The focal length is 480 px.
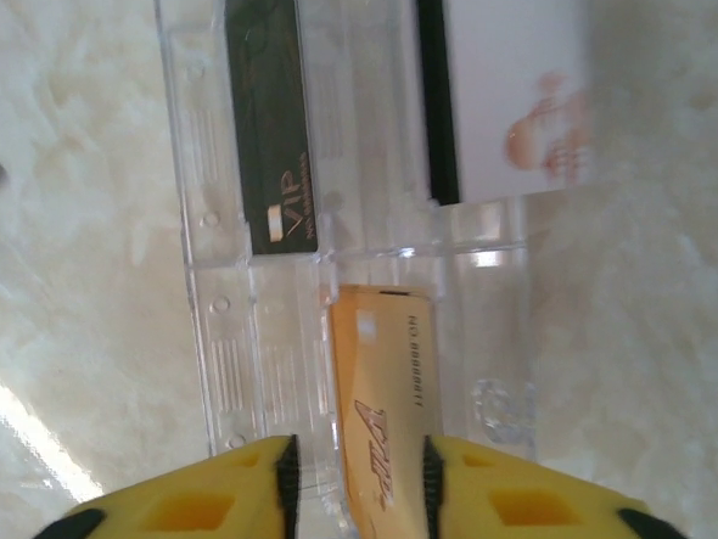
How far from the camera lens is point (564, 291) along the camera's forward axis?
22.9cm

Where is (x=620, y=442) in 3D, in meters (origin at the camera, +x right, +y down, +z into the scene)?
(0.132, 0.087, 0.238)

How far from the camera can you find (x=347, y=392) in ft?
0.50

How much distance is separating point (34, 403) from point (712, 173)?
331 millimetres

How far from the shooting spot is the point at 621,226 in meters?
0.23

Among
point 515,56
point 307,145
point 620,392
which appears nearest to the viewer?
point 515,56

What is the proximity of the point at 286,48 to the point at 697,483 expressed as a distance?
0.940 ft

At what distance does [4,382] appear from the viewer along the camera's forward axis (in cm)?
19.3

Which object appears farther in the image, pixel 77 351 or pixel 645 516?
pixel 77 351

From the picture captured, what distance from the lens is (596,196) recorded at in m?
0.23

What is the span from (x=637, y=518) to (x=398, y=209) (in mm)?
166

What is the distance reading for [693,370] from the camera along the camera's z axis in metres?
0.24

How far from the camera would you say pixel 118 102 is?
0.20 m

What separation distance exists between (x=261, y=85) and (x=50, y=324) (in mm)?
132

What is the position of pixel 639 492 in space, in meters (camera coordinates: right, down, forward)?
(0.144, 0.114, 0.241)

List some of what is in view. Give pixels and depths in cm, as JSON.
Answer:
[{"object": "white card", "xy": [505, 79], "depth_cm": 11.6}, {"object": "gold credit card", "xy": [383, 396], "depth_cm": 13.7}, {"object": "dark card", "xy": [268, 116], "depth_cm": 15.0}]

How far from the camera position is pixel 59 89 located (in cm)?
19.1

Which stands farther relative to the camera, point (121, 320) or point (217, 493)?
point (121, 320)
